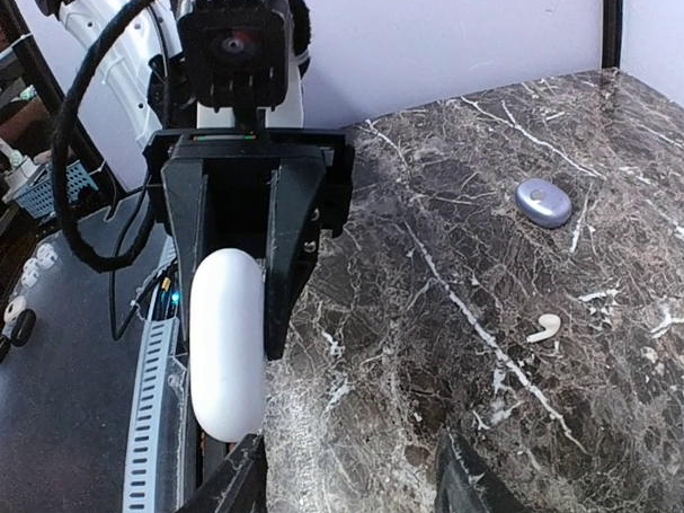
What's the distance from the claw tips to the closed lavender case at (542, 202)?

I estimate 0.328m.

